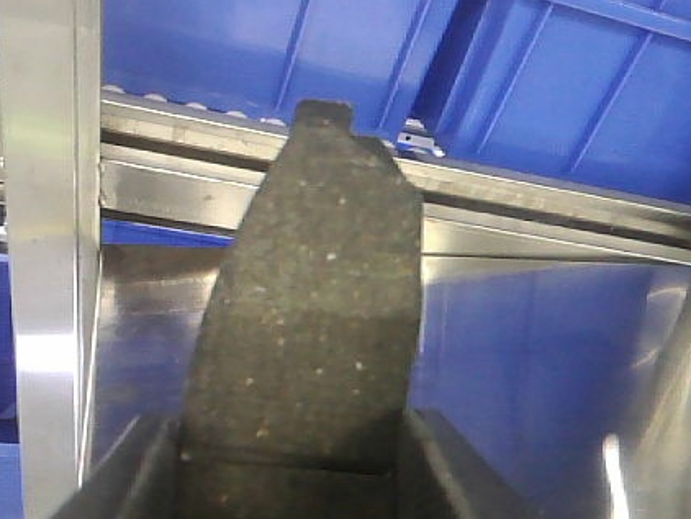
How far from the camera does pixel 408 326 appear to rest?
11.8cm

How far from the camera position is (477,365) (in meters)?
0.564

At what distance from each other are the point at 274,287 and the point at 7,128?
1.537 ft

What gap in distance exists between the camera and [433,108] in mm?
775

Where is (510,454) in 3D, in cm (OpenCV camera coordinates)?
(9.8, 11.6, 49.4)

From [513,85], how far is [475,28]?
0.193ft

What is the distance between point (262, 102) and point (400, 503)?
2.072 ft

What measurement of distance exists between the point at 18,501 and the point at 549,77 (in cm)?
67.2

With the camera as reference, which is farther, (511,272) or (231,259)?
(511,272)

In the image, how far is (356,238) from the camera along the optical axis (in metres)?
0.120

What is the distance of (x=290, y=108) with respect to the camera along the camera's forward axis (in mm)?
724

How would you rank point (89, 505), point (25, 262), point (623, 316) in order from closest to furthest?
point (89, 505) < point (25, 262) < point (623, 316)

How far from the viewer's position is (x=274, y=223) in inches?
4.66

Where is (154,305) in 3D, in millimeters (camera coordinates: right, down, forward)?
(-132, 32, 557)

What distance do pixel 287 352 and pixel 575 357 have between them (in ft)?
1.686

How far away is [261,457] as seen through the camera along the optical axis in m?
0.115

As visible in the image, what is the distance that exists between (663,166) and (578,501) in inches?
17.13

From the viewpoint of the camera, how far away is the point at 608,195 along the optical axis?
0.757m

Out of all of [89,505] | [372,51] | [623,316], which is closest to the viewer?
[89,505]

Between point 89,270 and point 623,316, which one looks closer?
point 89,270

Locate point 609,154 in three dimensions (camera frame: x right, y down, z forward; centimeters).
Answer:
(24.5, -9.8, 78.1)

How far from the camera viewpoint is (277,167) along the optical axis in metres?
0.122

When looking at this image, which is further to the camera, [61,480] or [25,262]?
[61,480]
